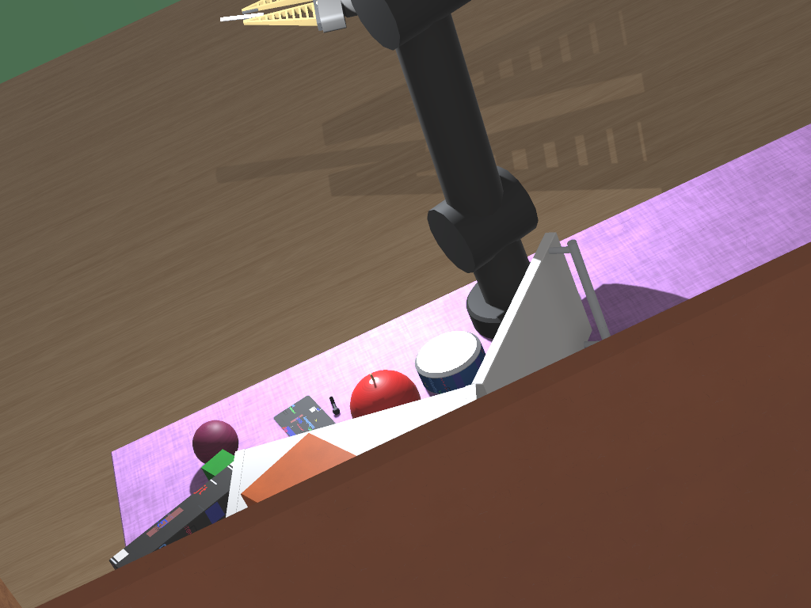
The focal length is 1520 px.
Q: Given the spot at pixel (687, 543) and the spot at pixel (478, 134), return the one farther from the camera.
A: spot at pixel (478, 134)
Q: Compute the depth of the ball @ (214, 440) in camera coordinates. In m, please. Leave out the unit.
A: 1.84
Q: When you look at this picture and think about how far things are from the camera, which would you say is nearer, the spot at pixel (458, 278) or the spot at pixel (487, 332)?
A: spot at pixel (487, 332)
Q: please estimate depth for the card @ (302, 417)
In m, please. Leave out the unit.
A: 1.90
Q: What is the distance between the camera and the can @ (450, 361) in m? Leave out the unit.
A: 1.82
Q: Is the spot at pixel (230, 537) in front of the spot at pixel (34, 319), as seen from the camera? (Y/N)
A: Y
Q: How far away does the spot at pixel (137, 508) sit from the point where this was shot in m? Leave out the unit.
A: 1.87
